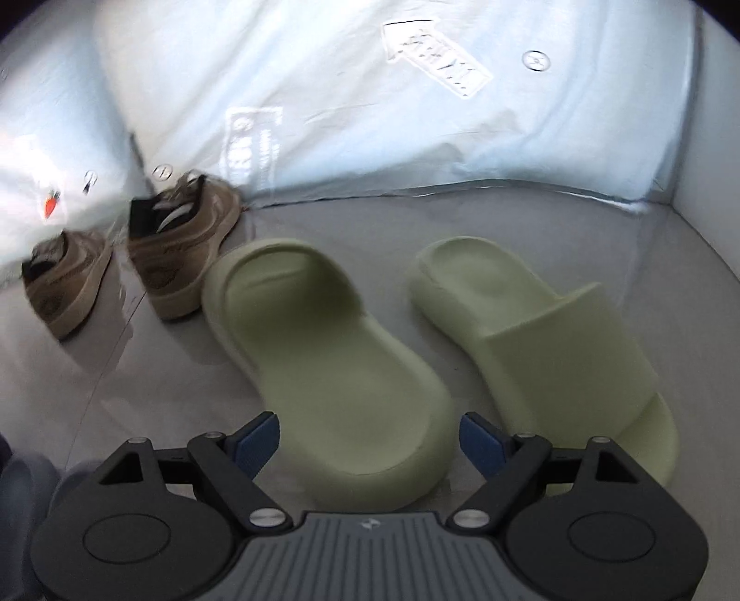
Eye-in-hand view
From the camera, how far is the spot at pixel (162, 131)? [centimetres] Just the number. Answer: 36.7
Would you say the spot at pixel (87, 448) sits under 11 centimetres away from the camera? Answer: No.
From the camera, how far is the spot at pixel (180, 334)? [centimetres] Just the number. Answer: 26.8
How far from the camera would you say the spot at pixel (212, 362) is? [centimetres] Just the number. Answer: 24.3
